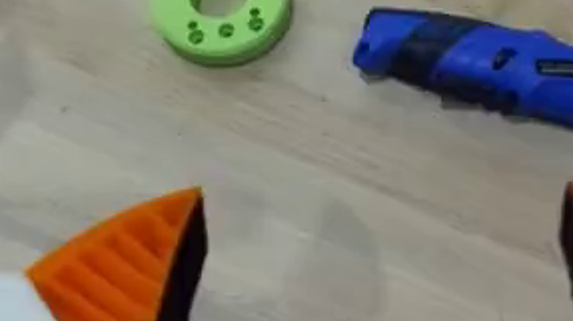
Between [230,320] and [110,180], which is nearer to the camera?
[230,320]

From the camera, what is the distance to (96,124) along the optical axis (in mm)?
479

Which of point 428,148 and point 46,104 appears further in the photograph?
point 46,104

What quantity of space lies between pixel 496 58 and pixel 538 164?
7.2 centimetres

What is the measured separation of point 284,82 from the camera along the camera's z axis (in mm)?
474

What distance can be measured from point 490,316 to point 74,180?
266mm

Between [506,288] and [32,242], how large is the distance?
28.5 cm

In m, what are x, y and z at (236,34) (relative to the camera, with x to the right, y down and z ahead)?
(-0.031, -0.079, 0.466)

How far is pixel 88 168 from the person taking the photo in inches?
18.51

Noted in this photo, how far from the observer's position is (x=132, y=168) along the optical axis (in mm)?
467

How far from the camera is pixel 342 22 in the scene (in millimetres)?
484

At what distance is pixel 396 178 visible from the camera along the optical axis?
17.53 inches

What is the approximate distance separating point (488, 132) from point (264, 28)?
0.509 ft

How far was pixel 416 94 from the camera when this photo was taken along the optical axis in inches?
18.20

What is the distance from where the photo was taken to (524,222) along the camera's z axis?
42.8cm

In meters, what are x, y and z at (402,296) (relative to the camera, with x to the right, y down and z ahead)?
(0.068, 0.079, 0.422)

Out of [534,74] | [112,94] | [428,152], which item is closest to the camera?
[534,74]

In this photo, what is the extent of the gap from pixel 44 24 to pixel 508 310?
0.351m

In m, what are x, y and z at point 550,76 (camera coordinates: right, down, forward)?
(0.154, -0.049, 0.413)

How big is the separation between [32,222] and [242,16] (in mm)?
180

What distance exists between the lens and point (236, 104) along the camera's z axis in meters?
0.473

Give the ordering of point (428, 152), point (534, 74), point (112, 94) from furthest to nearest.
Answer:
1. point (112, 94)
2. point (428, 152)
3. point (534, 74)

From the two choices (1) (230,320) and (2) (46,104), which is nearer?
(1) (230,320)
